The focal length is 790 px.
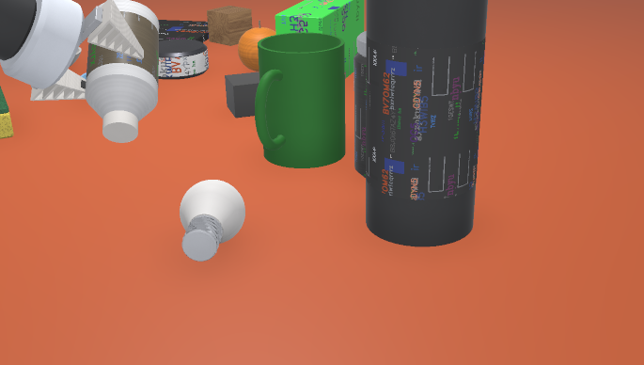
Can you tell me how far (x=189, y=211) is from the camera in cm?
59.3

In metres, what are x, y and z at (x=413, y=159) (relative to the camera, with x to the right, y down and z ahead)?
(0.067, -0.017, 0.581)

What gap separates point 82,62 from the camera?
1133 mm

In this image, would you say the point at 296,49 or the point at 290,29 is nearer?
the point at 296,49

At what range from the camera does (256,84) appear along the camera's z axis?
0.891 metres

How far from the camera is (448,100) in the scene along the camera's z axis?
563mm

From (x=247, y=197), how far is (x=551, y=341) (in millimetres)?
310

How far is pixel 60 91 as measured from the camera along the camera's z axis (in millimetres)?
727

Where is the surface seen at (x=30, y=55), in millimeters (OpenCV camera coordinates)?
(-234, -102, 647)

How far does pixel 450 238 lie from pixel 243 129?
1.078 feet

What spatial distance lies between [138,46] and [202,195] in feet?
0.599

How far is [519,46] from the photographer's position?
117.7 centimetres

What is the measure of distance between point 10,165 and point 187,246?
0.306m

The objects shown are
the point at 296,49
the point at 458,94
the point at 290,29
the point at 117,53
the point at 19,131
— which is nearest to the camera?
the point at 458,94

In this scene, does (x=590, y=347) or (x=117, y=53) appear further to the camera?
(x=117, y=53)

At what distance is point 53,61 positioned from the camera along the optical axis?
65.7 centimetres

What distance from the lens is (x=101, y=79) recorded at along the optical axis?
2.276 ft
